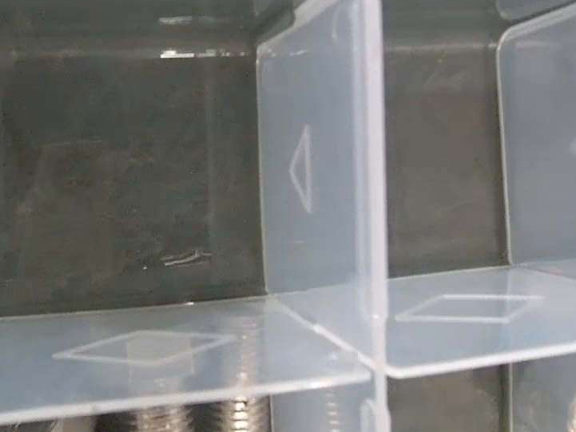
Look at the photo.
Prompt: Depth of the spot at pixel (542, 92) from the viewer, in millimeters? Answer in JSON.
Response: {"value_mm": 152}

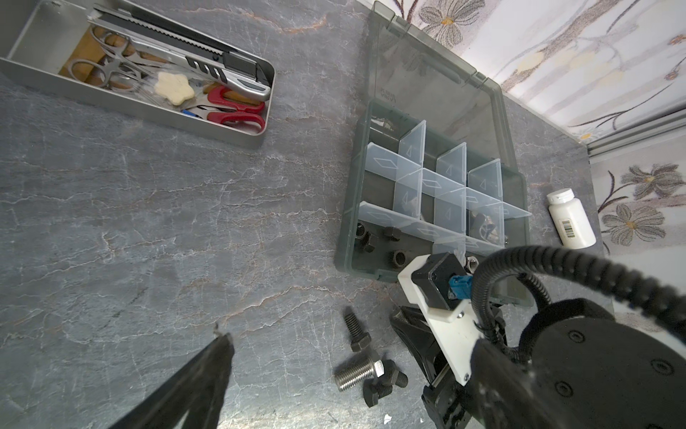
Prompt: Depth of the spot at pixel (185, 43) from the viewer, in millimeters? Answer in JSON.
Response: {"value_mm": 227}

